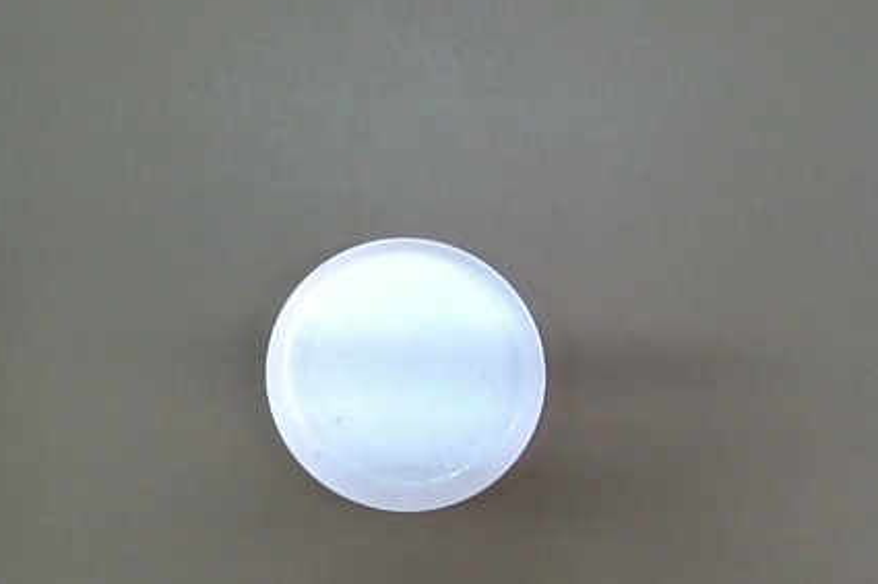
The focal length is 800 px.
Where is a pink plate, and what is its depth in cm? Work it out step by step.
Pixel: (403, 374)
Edge pixels: (265, 374), (546, 374)
Size in pixels = 546 - 265 = 281 px
Physical size ~ 18.6 cm
Depth = focal length * physical size / size in pixels = 800 * 18.6 / 281 = 53.0 cm
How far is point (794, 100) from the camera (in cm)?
51.1
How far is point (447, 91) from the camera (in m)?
0.507
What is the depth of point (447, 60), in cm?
50.3
